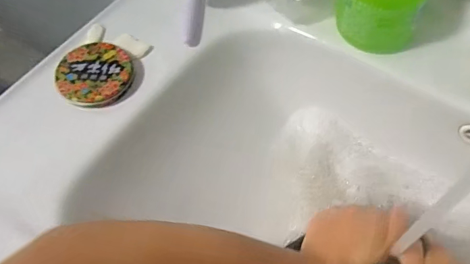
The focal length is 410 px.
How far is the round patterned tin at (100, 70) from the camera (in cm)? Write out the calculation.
Endpoints: (54, 74), (135, 74)
True size ≈ 7.9 cm
Apparent size = 135 - 54 = 81 px
Depth = focal length · true size / apparent size = 410 · 7.9 / 81 = 40.0 cm
